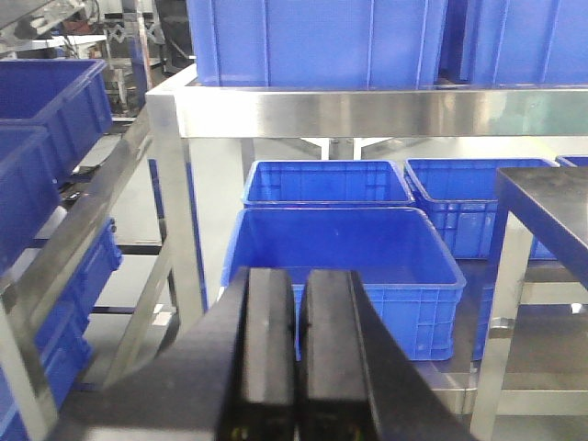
please estimate depth for the blue crate @ (345,254)
A: 188.7 cm
B: 108.0 cm
B

From the camera, how far is the spot at pixel (313,258)?
A: 108.6 cm
B: 64.2 cm
A

how much behind the spot at pixel (401,310) is the spot at pixel (455,187)
A: 53.0 cm
B: 106.8 cm
A

